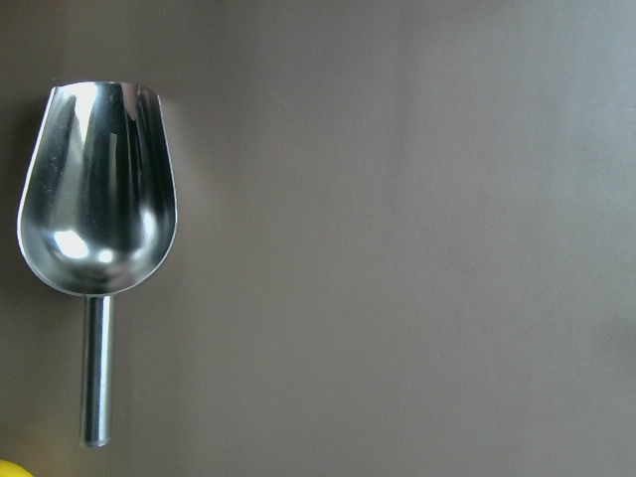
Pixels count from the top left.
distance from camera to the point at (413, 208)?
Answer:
14.0 inches
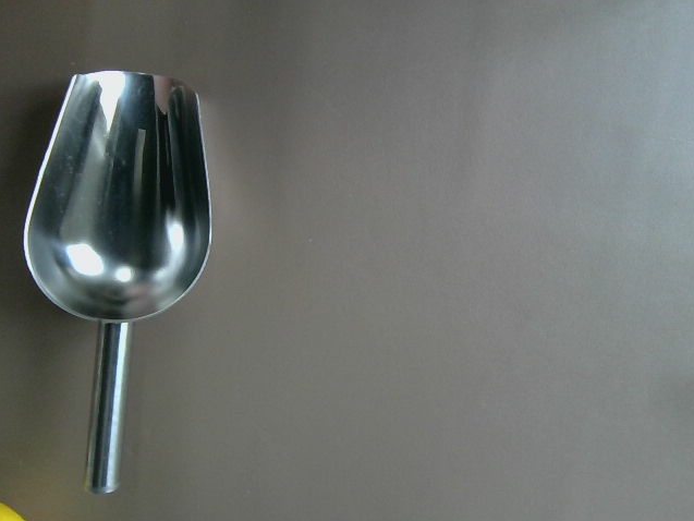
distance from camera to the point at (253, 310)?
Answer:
13.1 inches
